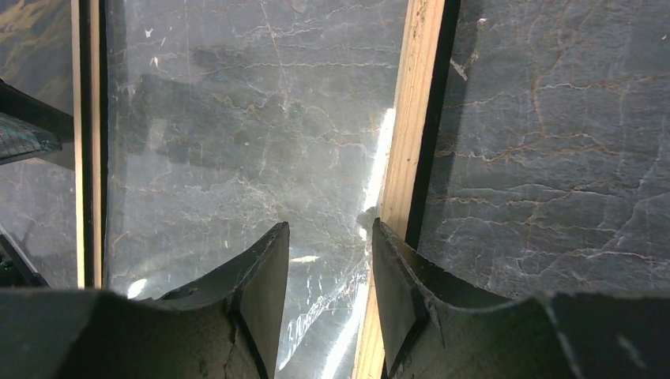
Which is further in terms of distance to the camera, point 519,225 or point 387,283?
point 519,225

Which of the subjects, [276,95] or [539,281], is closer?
[539,281]

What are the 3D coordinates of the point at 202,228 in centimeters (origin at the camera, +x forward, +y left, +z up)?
(25.8, 9.9, -2.9)

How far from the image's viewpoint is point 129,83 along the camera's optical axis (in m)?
0.297

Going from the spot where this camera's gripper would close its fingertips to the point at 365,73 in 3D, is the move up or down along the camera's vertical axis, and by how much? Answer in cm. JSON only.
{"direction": "up", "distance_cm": 7.6}

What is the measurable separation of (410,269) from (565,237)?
82 mm

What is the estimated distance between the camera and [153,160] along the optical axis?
287mm

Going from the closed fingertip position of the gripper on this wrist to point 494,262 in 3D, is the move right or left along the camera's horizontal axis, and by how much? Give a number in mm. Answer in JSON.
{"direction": "right", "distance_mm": 72}

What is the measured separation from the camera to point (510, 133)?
13.9cm

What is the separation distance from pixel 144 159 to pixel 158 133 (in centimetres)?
3.2

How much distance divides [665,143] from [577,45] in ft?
0.147

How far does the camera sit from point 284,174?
8.17 inches

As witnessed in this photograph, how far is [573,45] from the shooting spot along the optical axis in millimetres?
125

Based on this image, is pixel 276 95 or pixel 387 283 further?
pixel 276 95

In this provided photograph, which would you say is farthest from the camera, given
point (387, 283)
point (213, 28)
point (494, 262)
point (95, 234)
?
point (95, 234)

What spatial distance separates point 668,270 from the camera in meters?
0.117

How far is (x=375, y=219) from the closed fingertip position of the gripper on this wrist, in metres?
0.027

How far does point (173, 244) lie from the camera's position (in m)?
0.281

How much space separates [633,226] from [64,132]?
44.0cm

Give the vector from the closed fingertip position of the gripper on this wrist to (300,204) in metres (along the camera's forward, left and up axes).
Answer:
(0.053, 0.018, 0.009)

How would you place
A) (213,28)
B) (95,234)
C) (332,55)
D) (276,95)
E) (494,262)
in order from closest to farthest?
(494,262) < (332,55) < (276,95) < (213,28) < (95,234)

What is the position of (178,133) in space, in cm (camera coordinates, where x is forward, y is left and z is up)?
(26.3, 12.0, 4.4)

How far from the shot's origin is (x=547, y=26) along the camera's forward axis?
12.9 centimetres

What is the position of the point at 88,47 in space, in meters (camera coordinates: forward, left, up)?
(0.319, 0.231, 0.135)

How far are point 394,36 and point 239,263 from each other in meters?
0.128

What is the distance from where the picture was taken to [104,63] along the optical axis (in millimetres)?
313

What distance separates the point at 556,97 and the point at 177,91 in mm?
245
